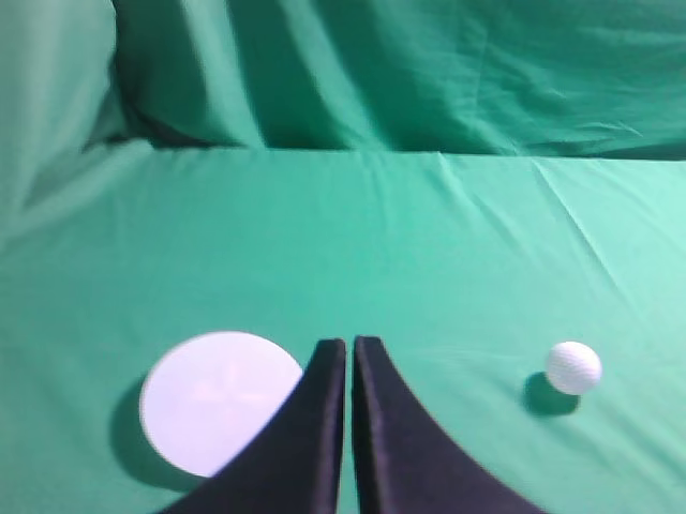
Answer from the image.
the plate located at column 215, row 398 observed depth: 0.382 m
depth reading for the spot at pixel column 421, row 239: 0.570 m
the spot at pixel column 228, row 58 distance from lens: 0.648 m
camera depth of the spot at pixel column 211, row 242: 0.539 m
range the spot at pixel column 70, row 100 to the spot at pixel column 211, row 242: 0.217 m
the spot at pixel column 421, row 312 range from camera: 0.480 m
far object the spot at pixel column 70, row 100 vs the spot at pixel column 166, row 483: the spot at pixel column 70, row 100
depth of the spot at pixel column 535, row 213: 0.629 m
